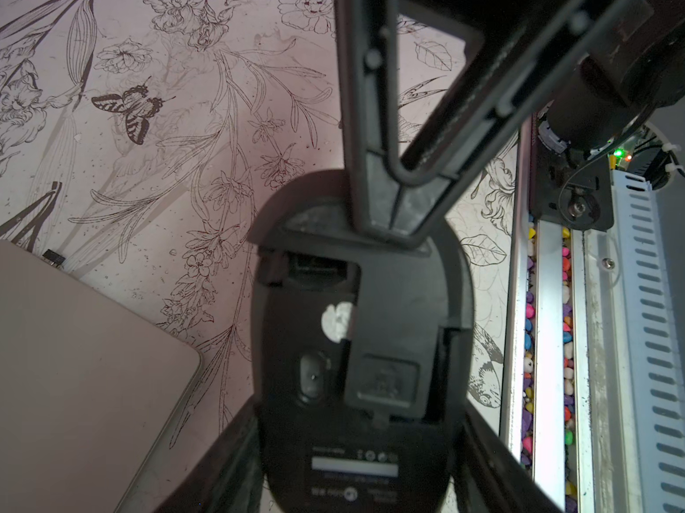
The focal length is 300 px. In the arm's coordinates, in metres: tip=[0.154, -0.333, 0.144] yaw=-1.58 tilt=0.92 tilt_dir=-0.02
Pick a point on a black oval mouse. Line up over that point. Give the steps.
Black oval mouse: at (390, 315)
Going straight down, the gripper lands at: (360, 411)
Offset right in the picture: about 0.006 m
Offset up in the picture: about 0.020 m
Picture right, in the arm's axes = (cos(yaw), sin(yaw)) = (cos(-1.58), sin(-1.58)) = (-0.009, -1.000)
Picture up, in the arm's axes = (-sin(yaw), cos(yaw)) = (1.000, -0.009)
Move = offset right * picture right + offset up * picture up = 0.006 * (-0.009, -1.000) + 0.020 * (1.000, -0.009) = (0.020, -0.006) m
Target = tip + move = (0.154, -0.333) + (0.020, -0.006) = (0.174, -0.339) m
Length of the move = sqrt(0.020^2 + (-0.006)^2) = 0.021 m
Lined up to begin with (within 0.02 m)? 0.021 >= 0.02, so no
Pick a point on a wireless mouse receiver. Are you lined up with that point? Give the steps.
Wireless mouse receiver: at (317, 270)
Going straight down, the gripper lands at: (360, 411)
Offset right in the picture: about -0.011 m
Offset up in the picture: about 0.030 m
Picture right, in the arm's axes = (cos(yaw), sin(yaw)) = (cos(-1.58), sin(-1.58)) = (-0.009, -1.000)
Picture up, in the arm's axes = (-sin(yaw), cos(yaw)) = (1.000, -0.009)
Move = offset right * picture right + offset up * picture up = -0.011 * (-0.009, -1.000) + 0.030 * (1.000, -0.009) = (0.030, 0.011) m
Target = tip + move = (0.154, -0.333) + (0.030, 0.011) = (0.184, -0.322) m
Length of the move = sqrt(0.030^2 + 0.011^2) = 0.032 m
Lined up (within 0.02 m)? 0.032 >= 0.02, so no
